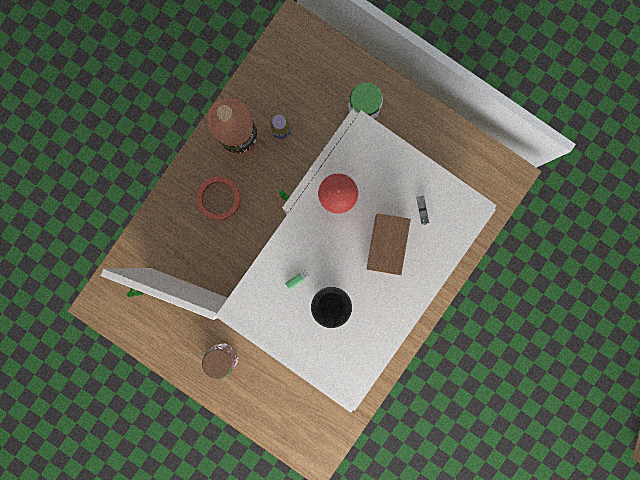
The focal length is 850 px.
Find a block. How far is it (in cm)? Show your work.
Position in the image: (388, 244)
Edges: (383, 272), (393, 216)
Size in pixels = √((393 - 383)² + (272 - 216)²) = 57 px
Physical size ≈ 9.8 cm
Distance = focal length · physical size / size in pixels = 850 · 9.8 / 57 = 146.1 cm
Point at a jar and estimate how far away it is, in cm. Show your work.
Position in the image: (219, 361)
Edges: (206, 374), (232, 348)
Size in pixels = √((232 - 206)² + (374 - 348)²) = 37 px
Physical size ≈ 8.0 cm
Distance = focal length · physical size / size in pixels = 850 · 8.0 / 37 = 183.8 cm
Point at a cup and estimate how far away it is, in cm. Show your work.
Position in the image: (331, 307)
Edges: (311, 307), (351, 307)
Size in pixels = 351 - 311 = 40 px
Physical size ≈ 6.9 cm
Distance = focal length · physical size / size in pixels = 850 · 6.9 / 40 = 146.6 cm
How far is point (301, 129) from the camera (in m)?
1.970
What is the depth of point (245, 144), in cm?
184.1
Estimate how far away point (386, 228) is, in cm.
145.9
